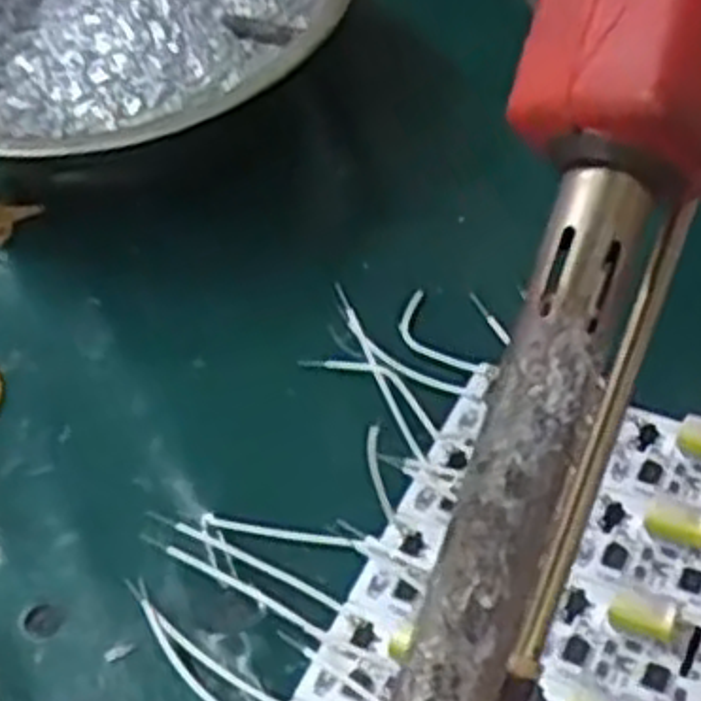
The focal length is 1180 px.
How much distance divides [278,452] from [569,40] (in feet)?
0.430

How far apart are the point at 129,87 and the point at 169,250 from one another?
5.7 centimetres

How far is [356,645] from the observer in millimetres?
223

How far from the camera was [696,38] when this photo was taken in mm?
151

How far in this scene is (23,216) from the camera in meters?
0.321

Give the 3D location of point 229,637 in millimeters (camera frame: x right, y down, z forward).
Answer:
(-24, 56, 229)

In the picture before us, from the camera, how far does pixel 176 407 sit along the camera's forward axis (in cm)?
27.5

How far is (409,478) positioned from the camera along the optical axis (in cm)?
24.4

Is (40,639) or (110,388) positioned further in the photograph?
(110,388)

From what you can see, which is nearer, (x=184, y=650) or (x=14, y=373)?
(x=184, y=650)

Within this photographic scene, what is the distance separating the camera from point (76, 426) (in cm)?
27.5

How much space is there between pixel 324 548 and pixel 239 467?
32mm

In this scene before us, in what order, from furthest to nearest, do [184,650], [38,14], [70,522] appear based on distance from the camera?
[38,14]
[70,522]
[184,650]

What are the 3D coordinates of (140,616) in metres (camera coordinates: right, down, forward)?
(-0.042, 0.053, 0.235)

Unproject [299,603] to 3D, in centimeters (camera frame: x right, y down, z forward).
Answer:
(-1.0, 5.0, 22.9)

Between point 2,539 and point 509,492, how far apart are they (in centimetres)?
14.2

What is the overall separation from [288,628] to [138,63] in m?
0.175

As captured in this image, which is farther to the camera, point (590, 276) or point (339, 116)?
point (339, 116)

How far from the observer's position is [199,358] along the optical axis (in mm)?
280

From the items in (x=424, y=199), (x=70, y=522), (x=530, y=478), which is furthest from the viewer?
(x=424, y=199)

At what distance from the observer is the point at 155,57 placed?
33.3 centimetres

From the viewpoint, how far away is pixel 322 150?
323 millimetres
